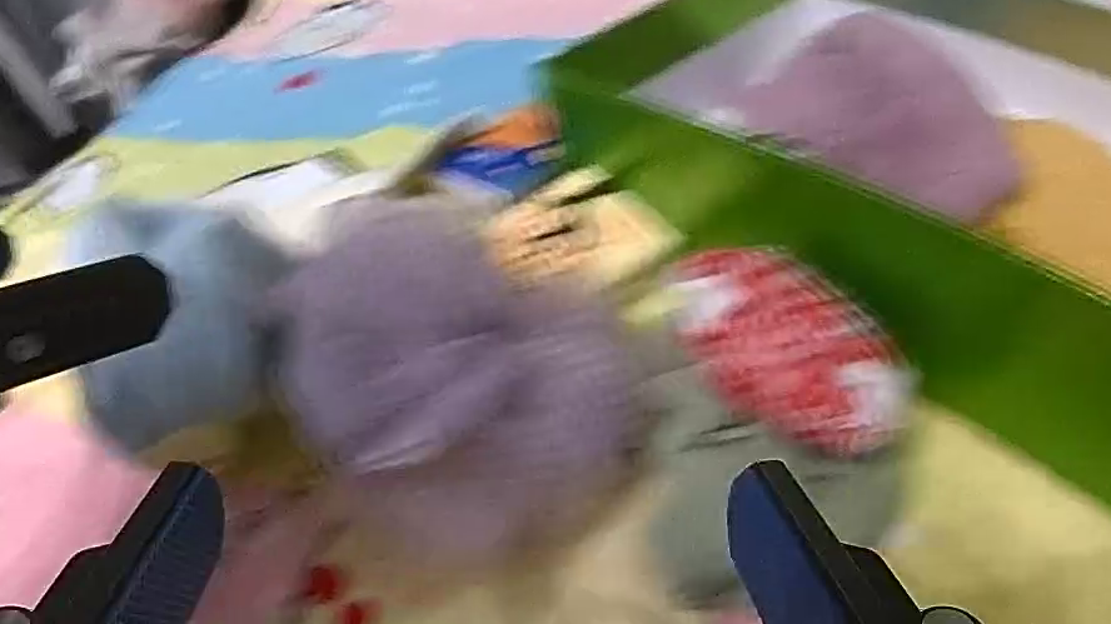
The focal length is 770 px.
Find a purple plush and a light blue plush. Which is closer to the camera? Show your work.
Purple plush: at (468, 409), depth ≈ 18.8 cm
Light blue plush: at (204, 369), depth ≈ 24.7 cm
Depths: 18.8 < 24.7
Answer: purple plush
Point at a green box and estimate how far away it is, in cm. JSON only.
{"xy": [1086, 380], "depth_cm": 15.5}
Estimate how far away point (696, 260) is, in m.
0.215
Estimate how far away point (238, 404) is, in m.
0.254
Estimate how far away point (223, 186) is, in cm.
45.9
